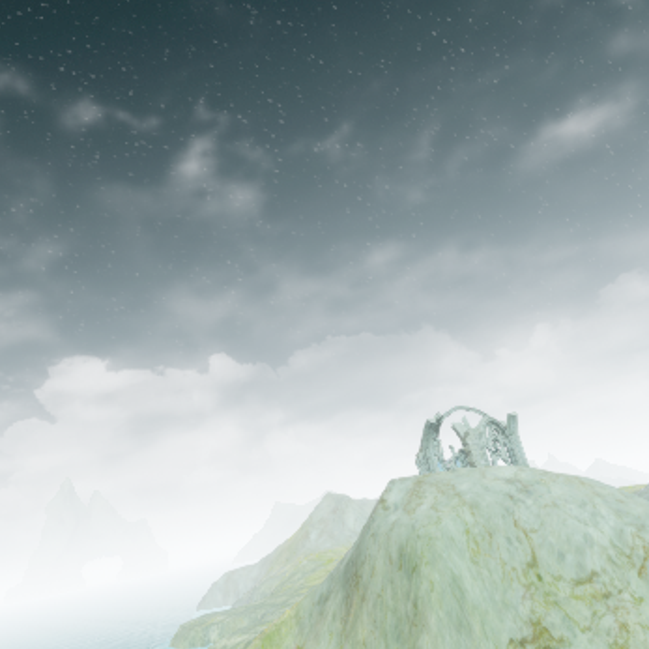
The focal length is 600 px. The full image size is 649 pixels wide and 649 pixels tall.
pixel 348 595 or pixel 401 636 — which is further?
pixel 348 595

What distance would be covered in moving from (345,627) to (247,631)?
14.6 metres

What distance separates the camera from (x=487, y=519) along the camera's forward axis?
2696 cm

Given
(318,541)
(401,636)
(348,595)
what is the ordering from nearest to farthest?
(401,636)
(348,595)
(318,541)

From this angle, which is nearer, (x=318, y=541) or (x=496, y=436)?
(x=496, y=436)

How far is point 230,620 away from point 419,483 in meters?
28.3

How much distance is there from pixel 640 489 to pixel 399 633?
20.7 metres

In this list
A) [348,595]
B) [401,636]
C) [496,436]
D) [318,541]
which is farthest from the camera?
[318,541]

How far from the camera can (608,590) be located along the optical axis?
2409 centimetres

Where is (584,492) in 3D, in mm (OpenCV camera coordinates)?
(10947, 7546, 27476)

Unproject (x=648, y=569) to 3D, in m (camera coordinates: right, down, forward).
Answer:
(11.99, 9.53, 24.23)

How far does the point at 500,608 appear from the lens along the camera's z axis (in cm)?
2440

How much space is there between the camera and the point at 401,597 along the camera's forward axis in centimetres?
2611

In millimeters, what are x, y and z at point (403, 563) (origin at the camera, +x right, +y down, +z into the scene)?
(3271, 10851, 26733)

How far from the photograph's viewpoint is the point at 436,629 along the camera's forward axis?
24243 mm

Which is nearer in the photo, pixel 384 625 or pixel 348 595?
pixel 384 625

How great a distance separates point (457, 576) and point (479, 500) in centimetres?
381

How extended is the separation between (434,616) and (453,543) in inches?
124

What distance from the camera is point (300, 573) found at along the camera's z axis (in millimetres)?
60713

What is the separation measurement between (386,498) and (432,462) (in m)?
29.5

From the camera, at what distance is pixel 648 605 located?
23437 mm

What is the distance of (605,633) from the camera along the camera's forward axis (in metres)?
22.8

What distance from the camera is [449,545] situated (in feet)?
85.8
